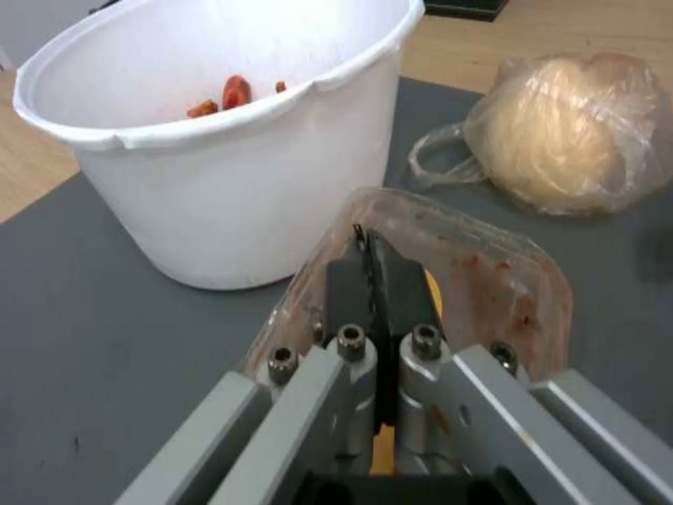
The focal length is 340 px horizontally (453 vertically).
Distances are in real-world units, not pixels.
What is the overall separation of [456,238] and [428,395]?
119 millimetres

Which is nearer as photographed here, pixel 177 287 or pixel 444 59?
pixel 177 287

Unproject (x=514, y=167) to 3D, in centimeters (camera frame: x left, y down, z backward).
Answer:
(-10.5, -3.7, -20.3)

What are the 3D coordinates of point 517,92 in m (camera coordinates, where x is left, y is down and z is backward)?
(-0.107, -0.070, -0.203)

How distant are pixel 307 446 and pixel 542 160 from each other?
187 millimetres

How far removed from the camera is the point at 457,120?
282mm

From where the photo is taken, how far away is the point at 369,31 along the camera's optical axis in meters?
0.232

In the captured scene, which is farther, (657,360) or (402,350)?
(657,360)

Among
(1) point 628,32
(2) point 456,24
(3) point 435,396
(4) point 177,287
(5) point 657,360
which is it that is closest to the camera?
(3) point 435,396

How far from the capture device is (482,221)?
0.207 m

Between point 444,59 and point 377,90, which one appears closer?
point 377,90

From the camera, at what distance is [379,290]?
0.357 feet

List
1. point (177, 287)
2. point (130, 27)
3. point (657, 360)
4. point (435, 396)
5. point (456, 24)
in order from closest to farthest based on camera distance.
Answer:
point (435, 396), point (657, 360), point (177, 287), point (130, 27), point (456, 24)

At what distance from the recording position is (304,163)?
14.5cm

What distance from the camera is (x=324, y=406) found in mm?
72

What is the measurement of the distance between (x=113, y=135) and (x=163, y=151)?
0.058ft

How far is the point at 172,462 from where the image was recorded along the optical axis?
0.062m

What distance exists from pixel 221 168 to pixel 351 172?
6.5 cm

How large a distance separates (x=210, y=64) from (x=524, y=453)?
31.3 centimetres

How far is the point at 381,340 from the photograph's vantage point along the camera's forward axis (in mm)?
98

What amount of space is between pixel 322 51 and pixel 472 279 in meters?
0.184

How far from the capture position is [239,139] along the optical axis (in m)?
0.124

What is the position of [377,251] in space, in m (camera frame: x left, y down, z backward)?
(-0.014, 0.000, -0.123)
